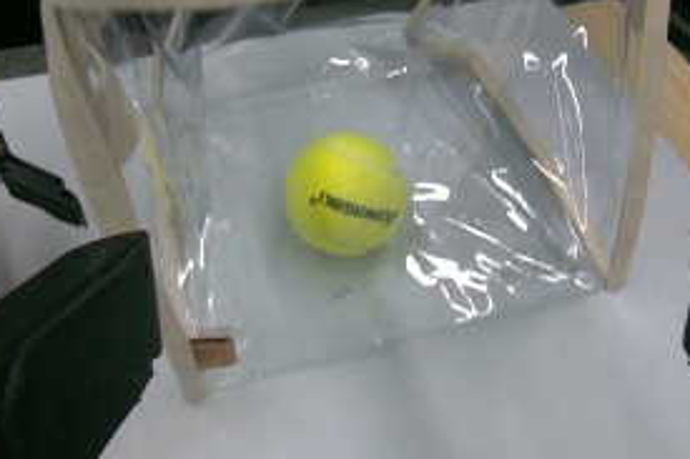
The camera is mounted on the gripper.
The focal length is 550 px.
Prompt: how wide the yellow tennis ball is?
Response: 7 centimetres

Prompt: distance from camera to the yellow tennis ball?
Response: 27 centimetres

